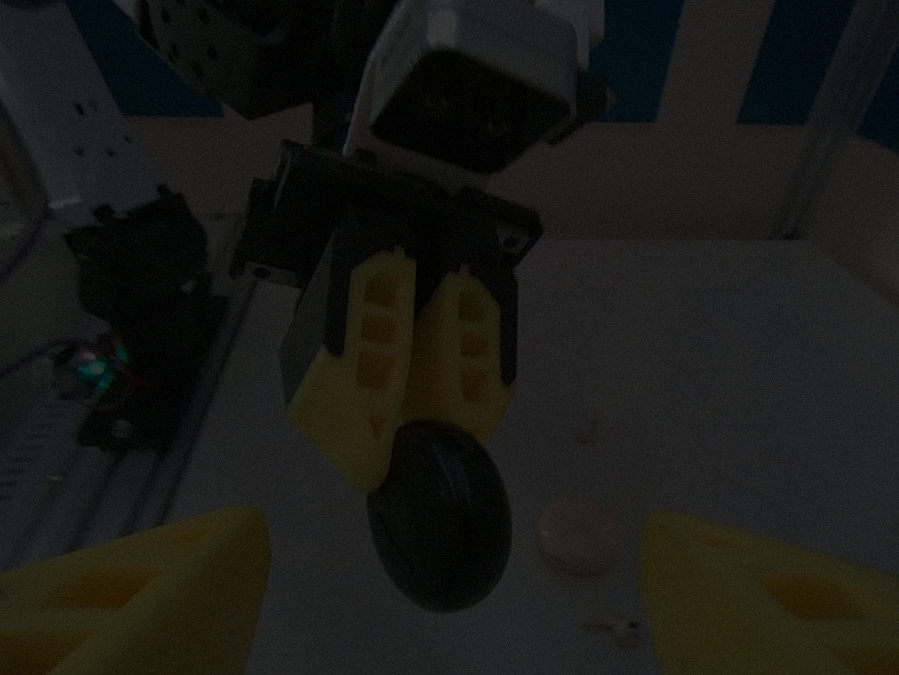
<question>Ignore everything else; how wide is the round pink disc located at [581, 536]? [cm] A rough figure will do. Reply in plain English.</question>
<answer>Measured across, the round pink disc located at [581, 536] comes to 5 centimetres.</answer>
